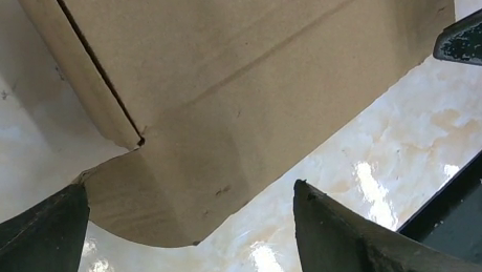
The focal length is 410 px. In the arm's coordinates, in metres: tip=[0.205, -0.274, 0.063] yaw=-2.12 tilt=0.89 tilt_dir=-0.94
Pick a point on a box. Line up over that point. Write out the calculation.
Box: pixel (220, 24)
Where the gripper would land: (188, 194)
Offset right in the picture ~ 0.011 m
Offset up in the picture ~ 0.061 m
Picture right, in the arm's axes = (cos(yaw), sin(yaw)) = (cos(-2.12), sin(-2.12)) = (-0.522, -0.853)
Picture up, in the arm's axes = (-sin(yaw), cos(yaw)) = (0.853, -0.522)
Move = offset right * picture right + offset up * picture up = 0.011 * (-0.522, -0.853) + 0.061 * (0.853, -0.522) = (0.046, -0.041) m
New position = tip + move = (0.205, -0.274) + (0.046, -0.041) = (0.251, -0.315) m
Distance to move = sqrt(0.046**2 + (-0.041)**2) = 0.062 m
Lined up before moving (within 0.02 m)? 0.062 >= 0.02, so no
